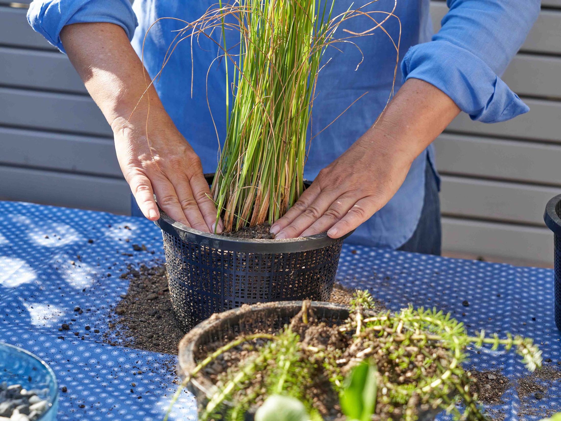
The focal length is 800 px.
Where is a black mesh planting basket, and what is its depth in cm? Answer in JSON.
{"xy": [242, 270], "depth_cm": 88.9}
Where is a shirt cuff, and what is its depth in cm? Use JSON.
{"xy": [463, 81], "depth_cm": 104.7}
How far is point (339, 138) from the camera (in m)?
1.310
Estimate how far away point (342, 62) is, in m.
1.246
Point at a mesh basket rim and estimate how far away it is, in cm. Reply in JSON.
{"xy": [243, 243], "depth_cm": 86.6}
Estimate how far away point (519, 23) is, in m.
1.115
